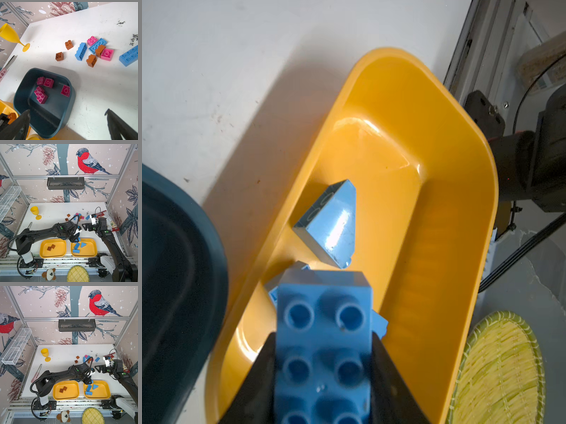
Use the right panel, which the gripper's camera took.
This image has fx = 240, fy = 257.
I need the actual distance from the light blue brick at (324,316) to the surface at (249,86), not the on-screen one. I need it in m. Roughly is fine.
0.16m
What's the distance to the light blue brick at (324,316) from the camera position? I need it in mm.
76mm
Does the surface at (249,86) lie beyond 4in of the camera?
yep
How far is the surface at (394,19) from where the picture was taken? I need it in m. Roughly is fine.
0.25m
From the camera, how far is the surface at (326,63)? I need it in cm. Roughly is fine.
21cm
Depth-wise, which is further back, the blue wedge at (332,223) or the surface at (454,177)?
the surface at (454,177)
